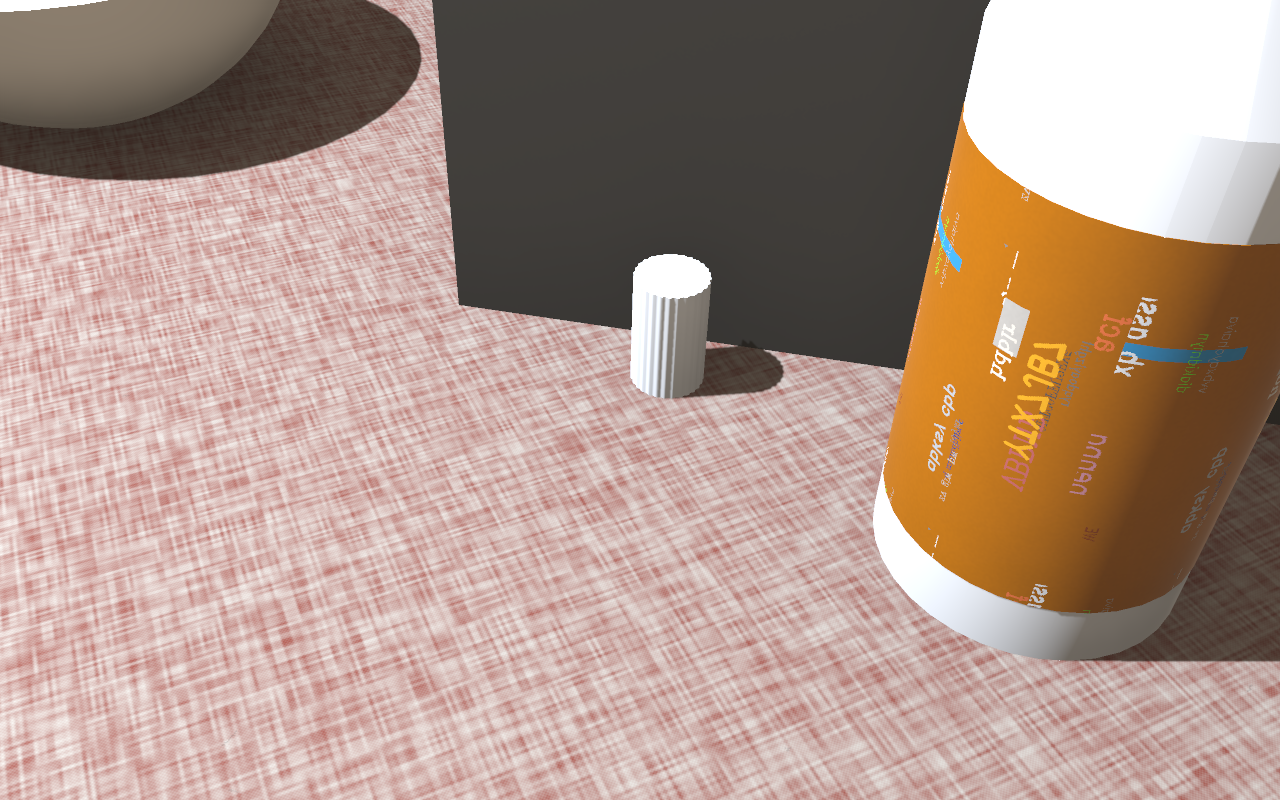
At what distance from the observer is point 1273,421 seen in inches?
11.66

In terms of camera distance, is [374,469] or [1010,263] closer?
[1010,263]

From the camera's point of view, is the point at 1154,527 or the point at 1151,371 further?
the point at 1154,527

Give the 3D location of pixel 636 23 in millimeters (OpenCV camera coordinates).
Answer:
(-1, -84, 263)

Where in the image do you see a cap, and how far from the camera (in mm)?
(669, 325), 283 mm

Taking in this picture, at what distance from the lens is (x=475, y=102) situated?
28.4 cm

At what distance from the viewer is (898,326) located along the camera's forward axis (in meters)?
0.301

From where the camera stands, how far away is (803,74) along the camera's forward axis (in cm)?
26.3

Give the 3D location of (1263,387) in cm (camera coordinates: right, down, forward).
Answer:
(10.5, -0.2, 19.8)

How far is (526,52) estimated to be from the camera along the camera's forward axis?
273 mm

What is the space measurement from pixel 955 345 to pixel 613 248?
0.115 metres

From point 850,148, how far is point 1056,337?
0.094m

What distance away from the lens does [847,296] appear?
298 mm

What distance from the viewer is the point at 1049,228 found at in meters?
0.185

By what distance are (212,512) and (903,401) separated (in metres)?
0.153

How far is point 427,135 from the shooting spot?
1.306 ft

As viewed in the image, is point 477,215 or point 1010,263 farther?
point 477,215

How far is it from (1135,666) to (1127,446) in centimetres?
6.2
